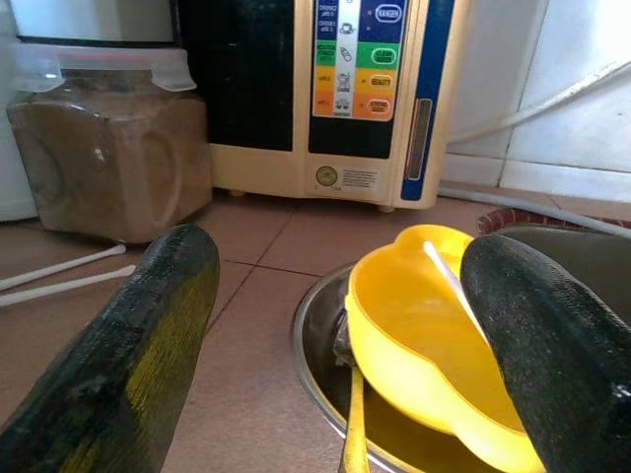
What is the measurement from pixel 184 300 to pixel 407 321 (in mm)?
169

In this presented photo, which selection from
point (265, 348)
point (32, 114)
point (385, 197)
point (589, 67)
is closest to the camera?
point (265, 348)

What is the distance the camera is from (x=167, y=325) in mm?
69

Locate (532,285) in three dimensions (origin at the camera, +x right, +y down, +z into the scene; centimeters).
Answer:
(4.1, 1.0, 7.6)

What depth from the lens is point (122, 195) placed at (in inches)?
11.21

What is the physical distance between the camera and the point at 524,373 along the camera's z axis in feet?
0.25

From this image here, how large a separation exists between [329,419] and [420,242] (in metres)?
0.12

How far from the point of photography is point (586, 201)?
47.4 cm

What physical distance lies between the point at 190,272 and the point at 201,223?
287 mm

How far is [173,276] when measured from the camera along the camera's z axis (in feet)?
0.25

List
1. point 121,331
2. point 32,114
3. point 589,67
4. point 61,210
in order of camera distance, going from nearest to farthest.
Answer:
point 121,331 < point 32,114 < point 61,210 < point 589,67

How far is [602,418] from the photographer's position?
0.190 feet

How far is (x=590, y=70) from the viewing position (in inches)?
16.91

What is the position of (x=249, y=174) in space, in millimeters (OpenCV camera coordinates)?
(-64, -55, 372)

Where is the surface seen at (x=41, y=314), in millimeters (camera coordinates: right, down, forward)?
(-168, 49, 241)

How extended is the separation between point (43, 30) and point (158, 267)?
0.28 meters

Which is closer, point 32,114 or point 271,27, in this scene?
point 32,114

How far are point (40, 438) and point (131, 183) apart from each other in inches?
10.26

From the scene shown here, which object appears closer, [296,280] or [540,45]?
[296,280]

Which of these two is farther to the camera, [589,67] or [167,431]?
[589,67]

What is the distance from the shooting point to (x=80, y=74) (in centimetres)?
25.9

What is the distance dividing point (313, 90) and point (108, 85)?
0.495 feet

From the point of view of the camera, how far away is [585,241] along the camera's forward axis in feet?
1.37
